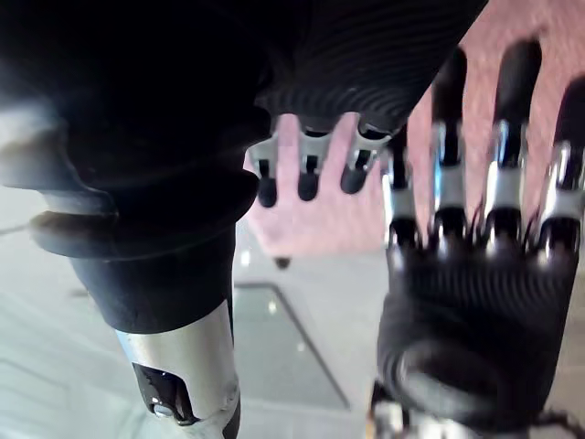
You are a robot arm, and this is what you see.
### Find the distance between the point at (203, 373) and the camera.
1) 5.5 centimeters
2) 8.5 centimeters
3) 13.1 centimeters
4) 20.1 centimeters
2

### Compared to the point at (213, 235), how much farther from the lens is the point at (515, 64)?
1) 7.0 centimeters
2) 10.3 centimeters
1

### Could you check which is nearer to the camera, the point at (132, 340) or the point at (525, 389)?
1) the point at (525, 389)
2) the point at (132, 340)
2

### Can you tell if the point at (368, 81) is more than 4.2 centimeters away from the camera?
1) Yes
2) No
1

